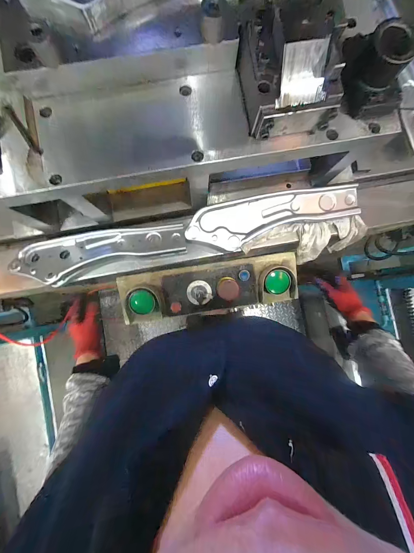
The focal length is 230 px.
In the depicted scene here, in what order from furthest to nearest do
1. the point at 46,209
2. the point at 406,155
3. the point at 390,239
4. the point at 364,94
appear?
the point at 390,239
the point at 406,155
the point at 46,209
the point at 364,94

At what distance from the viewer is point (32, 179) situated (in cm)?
39.6

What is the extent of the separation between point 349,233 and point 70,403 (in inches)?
30.38

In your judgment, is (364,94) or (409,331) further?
(409,331)

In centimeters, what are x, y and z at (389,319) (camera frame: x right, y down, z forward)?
(62.5, 14.6, 78.3)

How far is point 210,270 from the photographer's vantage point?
2.103 feet

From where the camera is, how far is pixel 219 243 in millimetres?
556

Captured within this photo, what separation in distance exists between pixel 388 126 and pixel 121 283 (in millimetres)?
659

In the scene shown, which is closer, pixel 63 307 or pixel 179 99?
pixel 179 99

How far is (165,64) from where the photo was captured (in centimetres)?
39.6

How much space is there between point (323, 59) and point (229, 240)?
1.110 feet

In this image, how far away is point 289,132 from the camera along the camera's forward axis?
384 mm

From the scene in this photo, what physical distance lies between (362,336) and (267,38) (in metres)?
0.530

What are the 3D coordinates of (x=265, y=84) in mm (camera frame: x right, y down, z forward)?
(87, -285, 340)

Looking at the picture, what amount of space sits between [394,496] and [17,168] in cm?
59.7

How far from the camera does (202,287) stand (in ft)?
2.107

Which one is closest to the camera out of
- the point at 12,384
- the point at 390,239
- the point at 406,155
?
the point at 406,155

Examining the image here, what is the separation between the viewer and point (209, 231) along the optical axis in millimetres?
553

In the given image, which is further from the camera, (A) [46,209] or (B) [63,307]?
(B) [63,307]

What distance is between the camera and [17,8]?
359mm

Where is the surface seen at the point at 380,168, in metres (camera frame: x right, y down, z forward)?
(0.506, -0.314, 0.669)

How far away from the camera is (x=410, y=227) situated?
737mm

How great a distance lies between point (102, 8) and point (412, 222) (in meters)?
0.911
